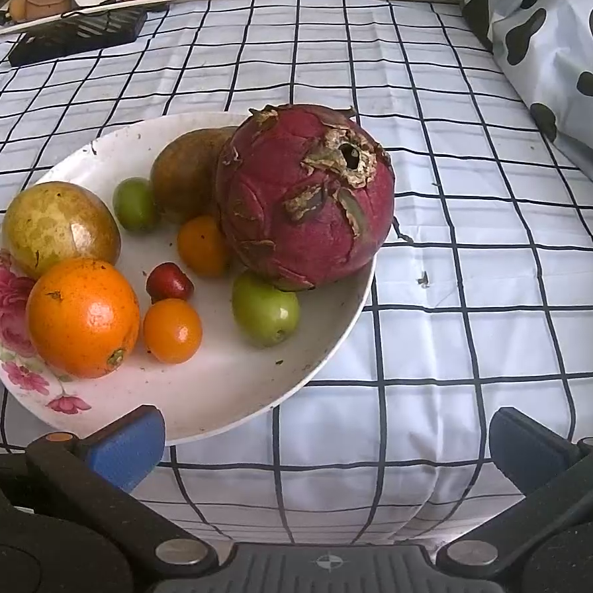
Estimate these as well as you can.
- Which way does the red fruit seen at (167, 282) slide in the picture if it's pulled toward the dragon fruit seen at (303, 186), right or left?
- right
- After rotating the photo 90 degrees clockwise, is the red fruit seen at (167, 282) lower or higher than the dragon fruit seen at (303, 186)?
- higher
